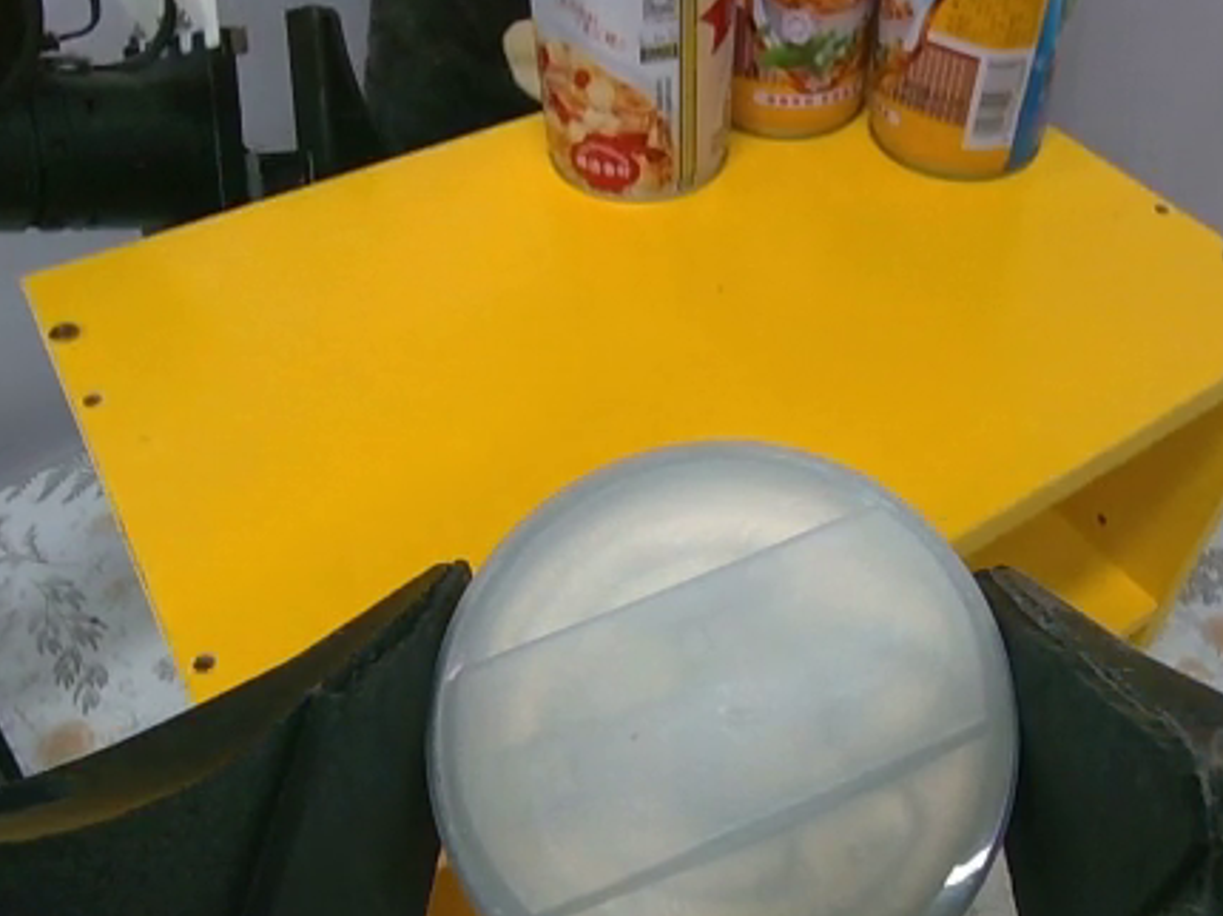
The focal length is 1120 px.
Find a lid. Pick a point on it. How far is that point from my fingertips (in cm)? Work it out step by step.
Where the fingertips would meet: at (724, 582), depth ≈ 14.9 cm
Lid: at (723, 749), depth ≈ 11.8 cm
Forward = object depth - fingertip depth = 11.8 - 14.9 = -3.1 cm
Right of the fingertips ≈ 0.0 cm
Down from the fingertips ≈ 1.4 cm
Total distance = sqrt(forward^2 + right^2 + down^2) = sqrt((-3.1)^2 + 0.0^2 + 1.4^2) = 3.4 cm
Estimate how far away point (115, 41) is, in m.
0.424
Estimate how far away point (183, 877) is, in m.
0.067
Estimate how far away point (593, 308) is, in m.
0.344
